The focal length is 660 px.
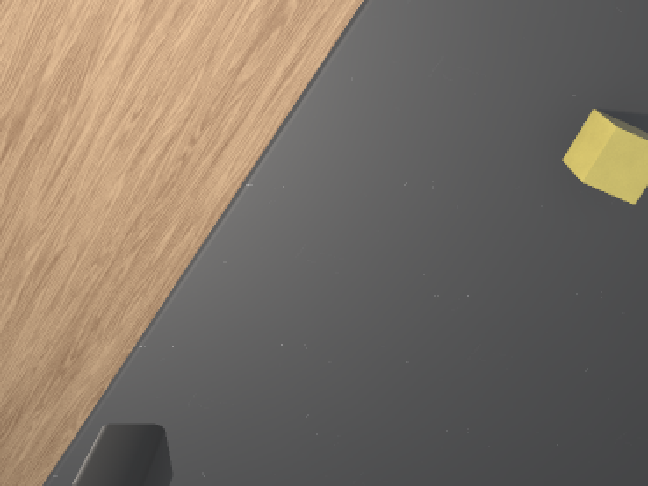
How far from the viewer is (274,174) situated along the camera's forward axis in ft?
1.47

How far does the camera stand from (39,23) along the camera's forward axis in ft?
3.46

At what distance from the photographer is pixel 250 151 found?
1.15m

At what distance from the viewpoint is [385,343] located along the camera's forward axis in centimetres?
51.3

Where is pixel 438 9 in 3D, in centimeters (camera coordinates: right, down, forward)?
(7.0, -14.3, 39.7)

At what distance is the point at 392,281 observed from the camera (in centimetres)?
48.7

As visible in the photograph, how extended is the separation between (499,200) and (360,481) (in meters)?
0.28

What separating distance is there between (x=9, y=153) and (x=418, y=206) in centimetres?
93.1

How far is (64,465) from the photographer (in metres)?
0.57

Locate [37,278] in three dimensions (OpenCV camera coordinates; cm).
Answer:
(-53.4, 6.5, 127.2)

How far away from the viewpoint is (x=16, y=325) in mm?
1322

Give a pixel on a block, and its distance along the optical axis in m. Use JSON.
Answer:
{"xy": [615, 157], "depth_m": 0.398}

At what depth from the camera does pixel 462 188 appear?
452 mm
